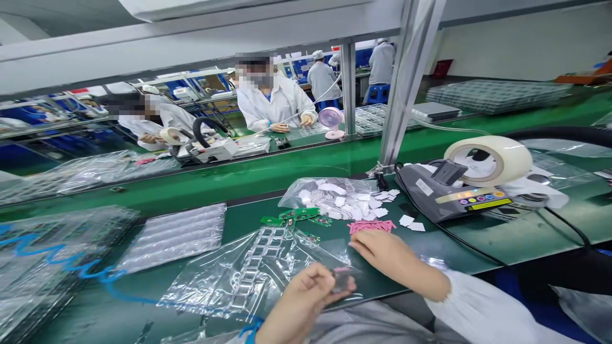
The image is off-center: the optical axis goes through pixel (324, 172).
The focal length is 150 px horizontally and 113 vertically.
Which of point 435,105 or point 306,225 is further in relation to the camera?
point 435,105

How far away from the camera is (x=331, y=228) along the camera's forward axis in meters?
0.405

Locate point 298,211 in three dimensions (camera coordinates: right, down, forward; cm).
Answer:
(-7.8, 15.4, 44.8)

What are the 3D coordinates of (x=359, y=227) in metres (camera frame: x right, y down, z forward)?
(0.089, 0.187, 0.384)

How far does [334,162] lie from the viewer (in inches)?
37.39

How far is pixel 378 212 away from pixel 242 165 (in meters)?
0.766

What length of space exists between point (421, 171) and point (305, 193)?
0.340 meters

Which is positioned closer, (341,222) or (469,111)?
(341,222)

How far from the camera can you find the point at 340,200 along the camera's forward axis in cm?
44.6

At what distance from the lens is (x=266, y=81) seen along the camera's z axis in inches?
34.72

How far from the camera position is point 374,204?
432 mm

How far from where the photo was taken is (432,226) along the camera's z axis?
0.376 m

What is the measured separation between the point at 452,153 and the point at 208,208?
2.301 ft

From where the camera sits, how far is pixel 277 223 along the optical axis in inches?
17.11

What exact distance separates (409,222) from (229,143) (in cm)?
89.2

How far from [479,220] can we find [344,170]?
704 mm

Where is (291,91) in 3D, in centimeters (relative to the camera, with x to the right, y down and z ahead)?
(-21.2, -69.5, 96.9)

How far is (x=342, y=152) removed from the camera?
2.892 feet

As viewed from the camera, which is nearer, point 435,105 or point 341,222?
point 341,222

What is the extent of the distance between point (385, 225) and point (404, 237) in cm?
5.2

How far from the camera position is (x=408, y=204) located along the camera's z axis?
1.430ft
